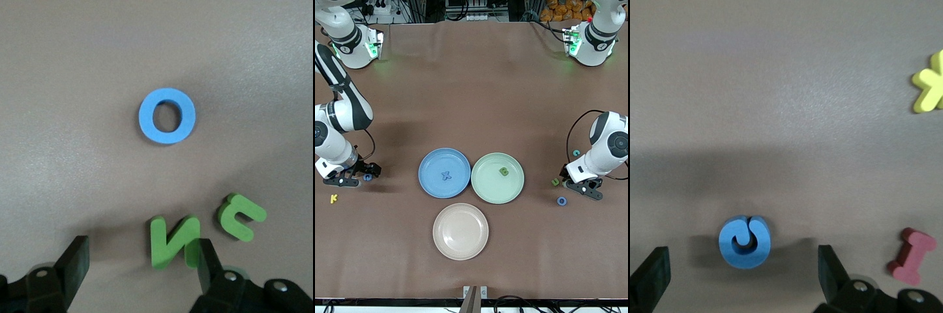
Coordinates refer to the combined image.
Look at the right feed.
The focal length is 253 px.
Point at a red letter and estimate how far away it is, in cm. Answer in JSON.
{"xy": [911, 255], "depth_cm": 15.1}
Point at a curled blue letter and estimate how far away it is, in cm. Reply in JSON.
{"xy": [745, 242], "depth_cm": 15.0}
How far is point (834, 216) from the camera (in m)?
0.157
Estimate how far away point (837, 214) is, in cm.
15.7
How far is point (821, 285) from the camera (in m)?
0.139
